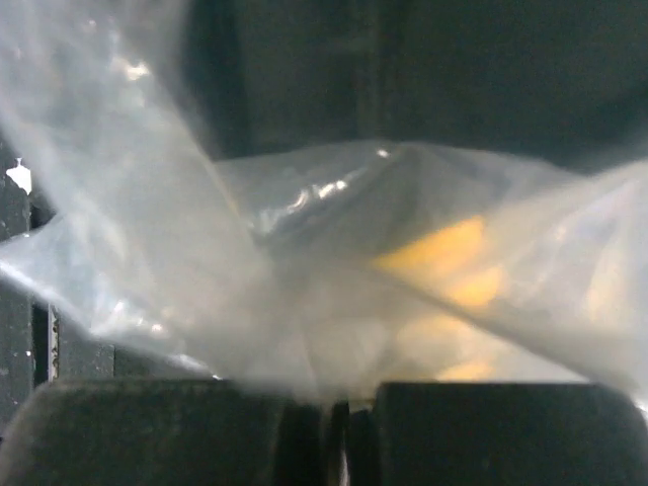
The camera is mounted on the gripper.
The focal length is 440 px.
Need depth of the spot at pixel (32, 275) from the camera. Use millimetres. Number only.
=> 197
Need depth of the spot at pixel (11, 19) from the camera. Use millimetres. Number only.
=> 175
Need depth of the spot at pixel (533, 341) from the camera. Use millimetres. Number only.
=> 184
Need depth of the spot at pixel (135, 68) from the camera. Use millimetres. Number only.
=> 181
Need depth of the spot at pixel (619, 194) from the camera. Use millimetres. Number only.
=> 168
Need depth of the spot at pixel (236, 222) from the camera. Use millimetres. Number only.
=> 198
